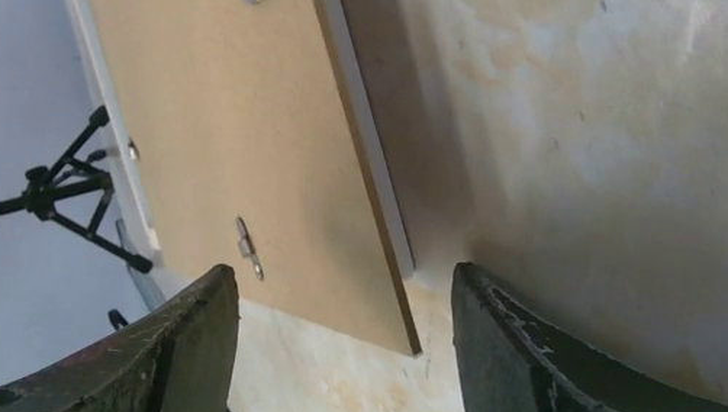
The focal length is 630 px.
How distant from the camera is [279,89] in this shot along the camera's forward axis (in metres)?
0.170

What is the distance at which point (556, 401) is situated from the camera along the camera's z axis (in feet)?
0.249

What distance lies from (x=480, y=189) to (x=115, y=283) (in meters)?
0.781

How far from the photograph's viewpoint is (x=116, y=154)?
23.33 inches

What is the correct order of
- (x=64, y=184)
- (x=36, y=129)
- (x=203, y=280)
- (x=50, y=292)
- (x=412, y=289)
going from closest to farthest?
(x=203, y=280), (x=412, y=289), (x=64, y=184), (x=36, y=129), (x=50, y=292)

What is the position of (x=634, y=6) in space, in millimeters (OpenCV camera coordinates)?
(39, -29, 89)

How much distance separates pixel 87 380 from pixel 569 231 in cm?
8.3

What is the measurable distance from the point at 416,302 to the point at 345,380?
8.4 cm

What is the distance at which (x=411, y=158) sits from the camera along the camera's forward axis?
15.4 cm

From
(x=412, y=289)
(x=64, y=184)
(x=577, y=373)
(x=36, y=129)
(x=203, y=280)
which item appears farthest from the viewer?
(x=36, y=129)

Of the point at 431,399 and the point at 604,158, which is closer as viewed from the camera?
the point at 604,158

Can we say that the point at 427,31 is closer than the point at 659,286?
No

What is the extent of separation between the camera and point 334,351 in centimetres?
24.5

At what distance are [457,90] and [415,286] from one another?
62 millimetres

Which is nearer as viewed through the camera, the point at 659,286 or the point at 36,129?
the point at 659,286

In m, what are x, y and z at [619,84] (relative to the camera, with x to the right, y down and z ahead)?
(0.039, -0.019, 0.095)

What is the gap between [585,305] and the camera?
0.118 m

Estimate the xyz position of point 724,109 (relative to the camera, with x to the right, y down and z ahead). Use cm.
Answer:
(4.8, -1.3, 8.2)

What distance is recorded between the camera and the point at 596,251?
0.110 meters

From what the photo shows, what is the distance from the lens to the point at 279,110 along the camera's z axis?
6.90 inches

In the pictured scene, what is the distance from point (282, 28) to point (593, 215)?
89mm

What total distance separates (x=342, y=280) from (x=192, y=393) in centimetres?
7.0

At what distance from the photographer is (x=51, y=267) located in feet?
2.532
